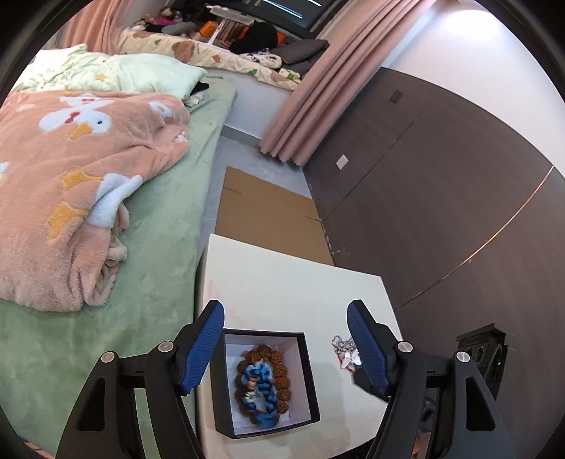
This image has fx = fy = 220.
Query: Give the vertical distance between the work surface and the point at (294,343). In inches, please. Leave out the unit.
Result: 1.8
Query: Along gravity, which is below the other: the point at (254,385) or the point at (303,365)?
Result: point at (254,385)
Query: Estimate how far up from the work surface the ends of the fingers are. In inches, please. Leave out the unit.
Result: 6.5
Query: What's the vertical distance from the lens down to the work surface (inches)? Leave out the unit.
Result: 10.5
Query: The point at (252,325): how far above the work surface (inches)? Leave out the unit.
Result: 0.0
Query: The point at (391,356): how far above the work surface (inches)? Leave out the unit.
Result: 8.7
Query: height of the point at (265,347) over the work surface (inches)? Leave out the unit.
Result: 0.9
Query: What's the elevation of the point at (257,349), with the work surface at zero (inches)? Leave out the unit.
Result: 0.7
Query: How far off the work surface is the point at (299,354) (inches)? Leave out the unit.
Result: 2.0
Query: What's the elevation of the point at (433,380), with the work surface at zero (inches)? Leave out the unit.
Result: 9.0
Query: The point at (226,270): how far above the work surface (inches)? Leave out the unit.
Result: 0.0
